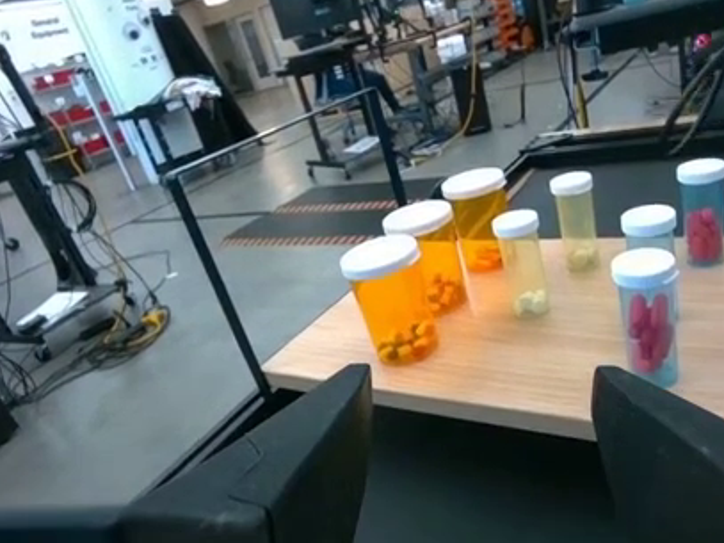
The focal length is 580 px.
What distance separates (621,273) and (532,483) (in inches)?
4.41

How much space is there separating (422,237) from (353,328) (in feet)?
0.28

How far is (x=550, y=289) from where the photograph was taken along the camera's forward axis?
36.6cm

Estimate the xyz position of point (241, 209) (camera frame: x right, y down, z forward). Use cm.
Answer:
(-67.4, -35.2, 339.9)

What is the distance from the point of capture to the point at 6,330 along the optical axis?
243.1cm

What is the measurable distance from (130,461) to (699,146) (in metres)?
1.54

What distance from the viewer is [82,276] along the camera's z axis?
8.785ft

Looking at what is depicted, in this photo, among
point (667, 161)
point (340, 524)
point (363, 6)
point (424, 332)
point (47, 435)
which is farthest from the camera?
point (363, 6)

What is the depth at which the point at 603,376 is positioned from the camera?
0.10 meters

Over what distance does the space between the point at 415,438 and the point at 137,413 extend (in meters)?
1.67

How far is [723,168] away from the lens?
0.32 m

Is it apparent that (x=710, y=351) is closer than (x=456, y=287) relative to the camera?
Yes

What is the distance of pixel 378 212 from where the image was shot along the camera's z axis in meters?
2.66

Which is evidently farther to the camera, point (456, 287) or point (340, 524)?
point (456, 287)

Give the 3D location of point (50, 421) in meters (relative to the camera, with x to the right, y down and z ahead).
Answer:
(-0.986, 0.480, 1.949)

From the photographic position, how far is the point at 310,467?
0.07m

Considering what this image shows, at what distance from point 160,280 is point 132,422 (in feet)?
3.92

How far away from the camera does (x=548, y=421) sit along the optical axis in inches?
10.62

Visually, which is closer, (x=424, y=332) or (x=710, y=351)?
(x=710, y=351)

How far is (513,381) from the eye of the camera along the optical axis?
294 mm

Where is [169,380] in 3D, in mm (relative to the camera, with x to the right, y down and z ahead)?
(-614, 353, 1941)

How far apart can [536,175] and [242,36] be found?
12.169ft

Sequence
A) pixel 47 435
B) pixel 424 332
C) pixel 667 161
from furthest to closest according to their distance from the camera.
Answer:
pixel 47 435, pixel 667 161, pixel 424 332
